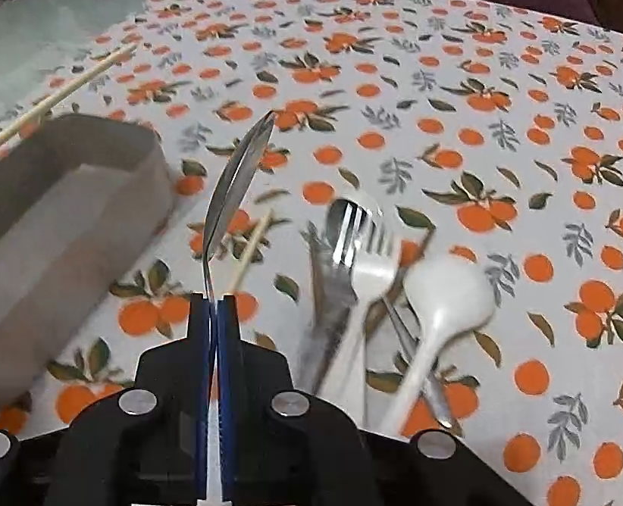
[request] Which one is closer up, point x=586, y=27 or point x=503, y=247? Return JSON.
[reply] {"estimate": "point x=503, y=247"}
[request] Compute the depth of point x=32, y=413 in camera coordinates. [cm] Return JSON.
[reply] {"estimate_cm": 21.9}
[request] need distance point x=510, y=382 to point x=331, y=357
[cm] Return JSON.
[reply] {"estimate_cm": 9.8}
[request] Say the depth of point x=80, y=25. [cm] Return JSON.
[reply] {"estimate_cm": 58.1}
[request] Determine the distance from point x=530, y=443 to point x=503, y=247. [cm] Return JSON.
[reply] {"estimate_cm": 12.5}
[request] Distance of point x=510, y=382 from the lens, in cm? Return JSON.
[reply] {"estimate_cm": 22.7}
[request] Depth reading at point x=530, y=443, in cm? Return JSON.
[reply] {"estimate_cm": 20.5}
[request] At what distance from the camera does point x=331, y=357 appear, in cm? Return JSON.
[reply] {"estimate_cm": 23.3}
